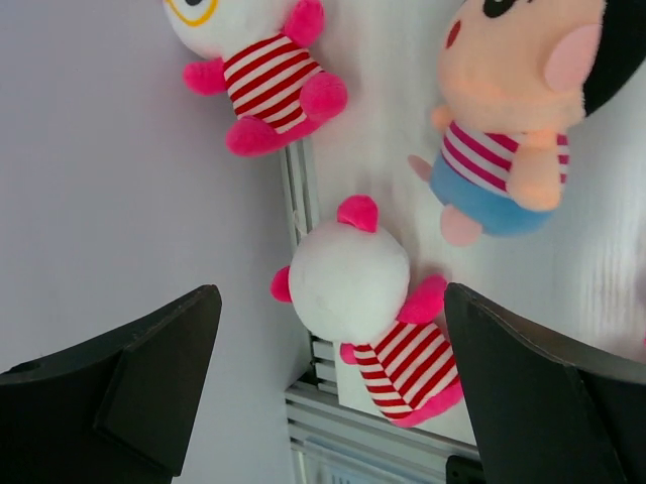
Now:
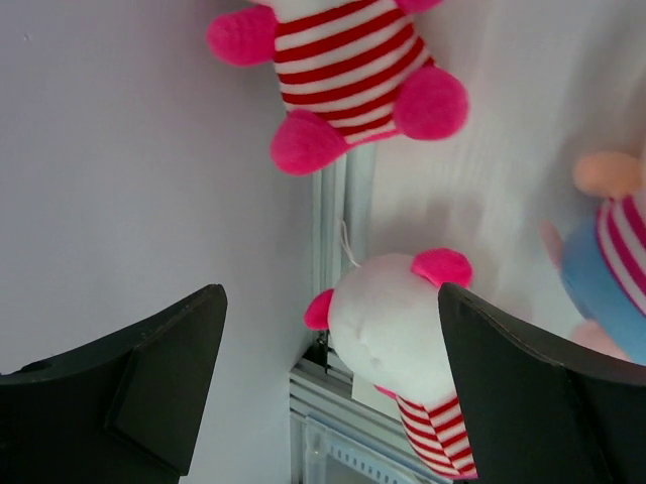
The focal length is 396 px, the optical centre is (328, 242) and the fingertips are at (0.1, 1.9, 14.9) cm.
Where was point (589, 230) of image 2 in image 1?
[439, 151]
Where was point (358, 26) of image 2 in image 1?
[268, 53]
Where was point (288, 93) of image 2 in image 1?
[236, 107]
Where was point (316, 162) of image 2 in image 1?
[258, 147]
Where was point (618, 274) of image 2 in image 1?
[457, 169]
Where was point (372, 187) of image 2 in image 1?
[317, 178]
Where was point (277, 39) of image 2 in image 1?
[224, 73]
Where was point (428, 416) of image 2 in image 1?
[375, 354]
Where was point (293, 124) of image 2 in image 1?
[240, 123]
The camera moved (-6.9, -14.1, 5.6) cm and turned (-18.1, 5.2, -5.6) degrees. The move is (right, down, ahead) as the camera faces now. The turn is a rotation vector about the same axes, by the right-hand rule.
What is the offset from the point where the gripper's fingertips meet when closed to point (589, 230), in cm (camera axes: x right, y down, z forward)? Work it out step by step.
Match in image 1: (439, 151)
Lens distortion: small
Without the rotation = (439, 151) rotated by (18.1, -5.2, 5.6) degrees = (428, 20)
Parallax in y = 20 - 230 = -210 px
Pixels from centre = 20 - 242 = -222 px
Depth = (focal length · move down - pixels from centre · move ahead) / parallax = (396 · (-14.1) - (-222) · 5.6) / (-210) = (-5583.6 - (-1243.2)) / (-210) = -4340.4 / (-210) = 20.7 cm
Right of the camera ≈ 13.9 cm
Down from the camera ≈ -0.6 cm
From the fingertips = (right, down, depth) - fingertips = (13.9, -0.6, 20.7) - (0.1, 1.9, 14.9) = (13.8, -2.5, 5.8) cm
Is that point where the fingertips would close? no
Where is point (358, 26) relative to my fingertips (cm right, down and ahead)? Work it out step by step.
Match in image 1: (268, 53)
Lens distortion: small
Without the rotation = (268, 53) rotated by (18.1, -5.2, 5.6) degrees = (242, -150)
Parallax in y = -150 - 26 = -176 px
Pixels from centre = -150 - 242 = -392 px
Depth = (focal length · move down - pixels from centre · move ahead) / parallax = (396 · (-14.1) - (-392) · 5.6) / (-176) = (-5583.6 - (-2195.2)) / (-176) = -3388.4 / (-176) = 19.3 cm
Right of the camera = (x - centre x) · depth / focal length = (358 - 328) · 19.3 / 396 = 1.5 cm
Down from the camera = (y - centre y) · depth / focal length = (26 - 242) · 19.3 / 396 = -10.5 cm
From the fingertips = (right, down, depth) - fingertips = (1.5, -10.5, 19.3) - (0.1, 1.9, 14.9) = (1.4, -12.4, 4.4) cm
Is that point where the fingertips would close? no
